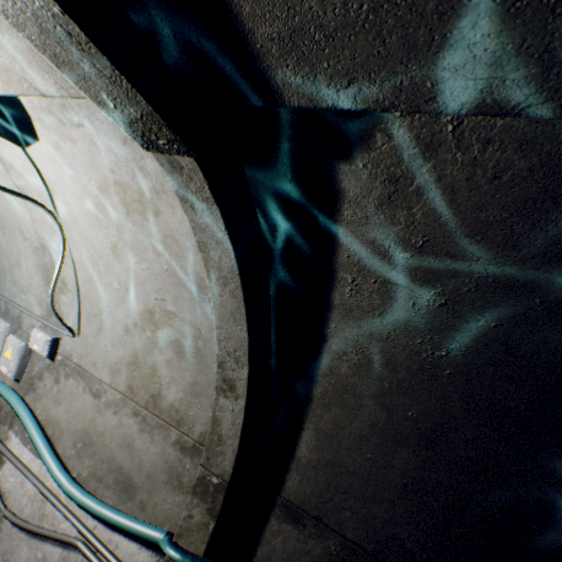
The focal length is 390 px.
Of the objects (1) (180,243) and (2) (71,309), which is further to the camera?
(2) (71,309)

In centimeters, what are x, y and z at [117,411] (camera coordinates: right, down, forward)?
(-145, 117, 335)

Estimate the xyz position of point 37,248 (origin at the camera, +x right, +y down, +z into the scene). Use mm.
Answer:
(-2426, -306, 3882)

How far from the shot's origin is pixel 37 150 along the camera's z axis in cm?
286

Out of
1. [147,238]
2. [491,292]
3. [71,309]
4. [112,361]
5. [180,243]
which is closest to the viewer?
[491,292]

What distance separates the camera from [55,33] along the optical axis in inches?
45.6

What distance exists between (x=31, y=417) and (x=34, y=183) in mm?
2200

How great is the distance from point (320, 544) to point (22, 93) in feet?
9.98

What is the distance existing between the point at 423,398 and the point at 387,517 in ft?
2.63

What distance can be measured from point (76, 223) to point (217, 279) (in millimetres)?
1802

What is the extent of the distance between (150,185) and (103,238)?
39.3 inches

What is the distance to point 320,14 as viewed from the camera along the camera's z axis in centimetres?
91

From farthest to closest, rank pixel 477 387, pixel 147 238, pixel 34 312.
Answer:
pixel 34 312, pixel 147 238, pixel 477 387

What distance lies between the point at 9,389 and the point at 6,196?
6.38 feet

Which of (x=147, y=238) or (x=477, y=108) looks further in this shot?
(x=147, y=238)

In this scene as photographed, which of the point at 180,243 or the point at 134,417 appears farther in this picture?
the point at 134,417

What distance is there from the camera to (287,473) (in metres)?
2.49

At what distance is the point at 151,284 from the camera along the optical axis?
9.71ft

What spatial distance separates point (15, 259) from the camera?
4.25 meters

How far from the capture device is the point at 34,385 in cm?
395

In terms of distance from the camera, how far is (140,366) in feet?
10.7

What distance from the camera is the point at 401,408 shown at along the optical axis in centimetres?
203

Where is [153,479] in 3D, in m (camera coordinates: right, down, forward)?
(-1.02, 1.60, 3.00)
